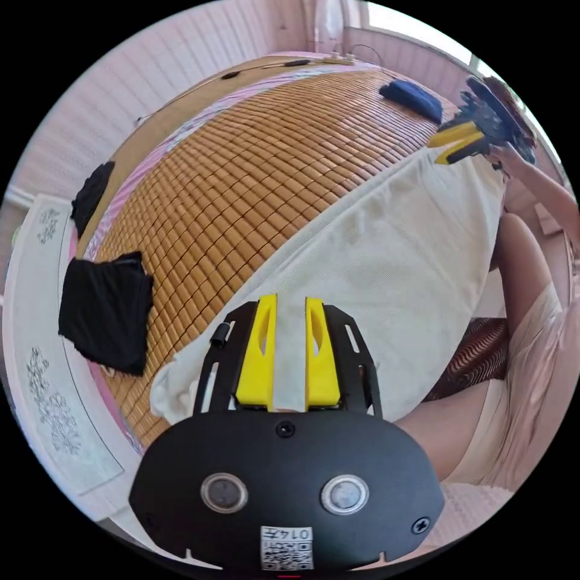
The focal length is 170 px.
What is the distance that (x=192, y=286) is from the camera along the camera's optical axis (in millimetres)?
322

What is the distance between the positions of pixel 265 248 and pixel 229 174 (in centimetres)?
24.3

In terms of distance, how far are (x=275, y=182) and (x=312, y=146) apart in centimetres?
15.4

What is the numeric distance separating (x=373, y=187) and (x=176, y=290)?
0.459 metres

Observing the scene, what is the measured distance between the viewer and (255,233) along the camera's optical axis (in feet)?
1.031

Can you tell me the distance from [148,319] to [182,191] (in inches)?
13.81

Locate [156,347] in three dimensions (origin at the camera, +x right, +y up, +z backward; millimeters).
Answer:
(-327, -123, -325)

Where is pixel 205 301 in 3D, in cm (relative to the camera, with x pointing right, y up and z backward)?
(-17.2, -1.0, -31.3)

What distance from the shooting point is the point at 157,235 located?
352 mm

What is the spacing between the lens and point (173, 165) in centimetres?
38.3

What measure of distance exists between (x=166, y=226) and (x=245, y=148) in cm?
29.6

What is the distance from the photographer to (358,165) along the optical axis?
1.012 feet

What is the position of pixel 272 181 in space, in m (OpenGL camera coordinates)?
(-0.043, 0.254, -0.327)

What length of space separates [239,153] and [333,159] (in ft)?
0.817

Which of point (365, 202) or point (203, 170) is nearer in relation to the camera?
point (365, 202)

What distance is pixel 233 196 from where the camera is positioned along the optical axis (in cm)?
33.2

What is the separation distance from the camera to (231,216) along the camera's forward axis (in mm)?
326

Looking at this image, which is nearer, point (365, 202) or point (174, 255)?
point (365, 202)

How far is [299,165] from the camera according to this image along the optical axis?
323 mm

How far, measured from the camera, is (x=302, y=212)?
12.14 inches
